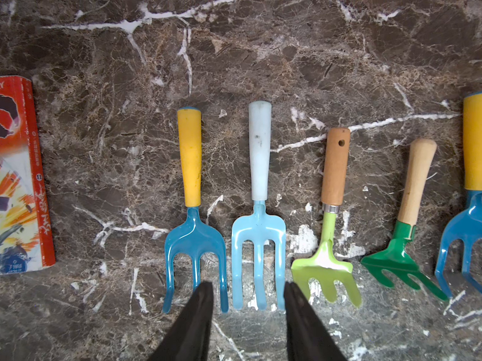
How far into the scene is the round blue emblem at (15, 268), counting from the camera?
A. 9.0 inches
B. 15.1 inches
=> A
In this image, is the small circle at (38, 176) less than 14 inches from the tips of the fingers?
A. No
B. Yes
=> B
sideways move needed to align with the round blue emblem at (15, 268)?
A. left by 10.2 inches
B. right by 10.2 inches
=> A
